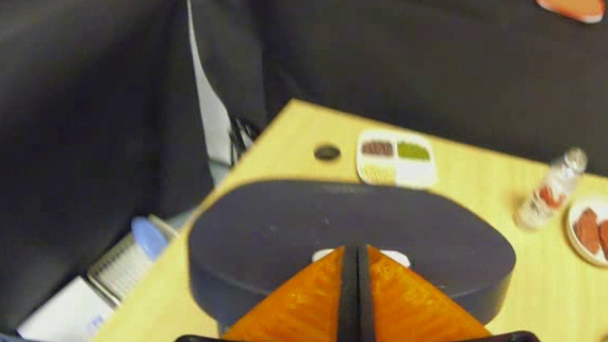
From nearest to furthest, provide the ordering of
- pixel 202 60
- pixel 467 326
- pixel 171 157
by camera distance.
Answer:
pixel 467 326
pixel 202 60
pixel 171 157

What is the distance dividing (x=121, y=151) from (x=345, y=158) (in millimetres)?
689

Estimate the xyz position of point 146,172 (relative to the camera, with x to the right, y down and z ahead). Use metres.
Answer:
(-0.553, 0.027, 1.111)

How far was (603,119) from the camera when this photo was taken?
49.3cm

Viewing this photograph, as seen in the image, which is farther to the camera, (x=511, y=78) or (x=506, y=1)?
(x=511, y=78)

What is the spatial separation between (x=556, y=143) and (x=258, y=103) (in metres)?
0.900

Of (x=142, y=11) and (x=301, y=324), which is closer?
(x=301, y=324)

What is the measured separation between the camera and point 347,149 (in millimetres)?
703

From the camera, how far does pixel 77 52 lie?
0.596 metres

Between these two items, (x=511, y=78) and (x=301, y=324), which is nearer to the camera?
(x=301, y=324)

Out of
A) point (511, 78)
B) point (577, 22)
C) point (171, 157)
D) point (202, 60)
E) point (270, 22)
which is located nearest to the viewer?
point (577, 22)

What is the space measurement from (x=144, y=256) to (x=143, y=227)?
0.136 meters

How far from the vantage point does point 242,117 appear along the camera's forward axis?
1.178 meters

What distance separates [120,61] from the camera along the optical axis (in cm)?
74.4

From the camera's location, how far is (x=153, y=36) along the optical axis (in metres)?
0.807

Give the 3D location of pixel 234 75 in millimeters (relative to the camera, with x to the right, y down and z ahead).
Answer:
(-228, -338, 1032)

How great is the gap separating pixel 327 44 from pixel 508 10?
1.321 ft

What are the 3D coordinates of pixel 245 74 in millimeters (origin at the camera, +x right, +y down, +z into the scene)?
(-191, -339, 1022)

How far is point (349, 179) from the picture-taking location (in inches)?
25.15

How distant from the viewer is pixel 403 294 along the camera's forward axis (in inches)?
4.19

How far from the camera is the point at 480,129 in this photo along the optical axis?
2.159 ft

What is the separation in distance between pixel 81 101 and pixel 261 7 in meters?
0.532

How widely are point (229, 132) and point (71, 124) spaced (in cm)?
65.1
